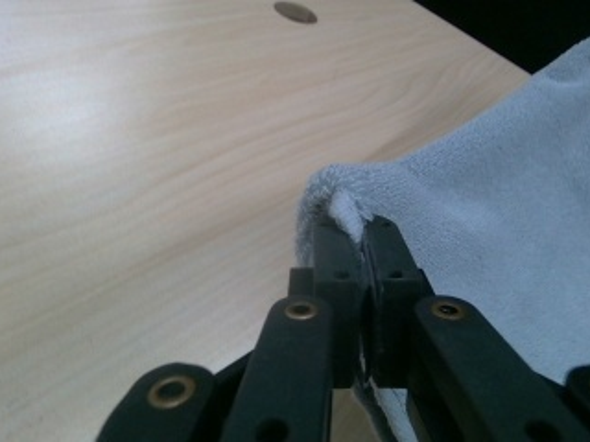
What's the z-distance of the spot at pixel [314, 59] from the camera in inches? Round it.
15 inches
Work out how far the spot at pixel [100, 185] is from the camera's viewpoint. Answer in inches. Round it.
8 inches
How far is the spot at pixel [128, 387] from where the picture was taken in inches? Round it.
6 inches
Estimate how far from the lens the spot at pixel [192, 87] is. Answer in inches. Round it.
11 inches
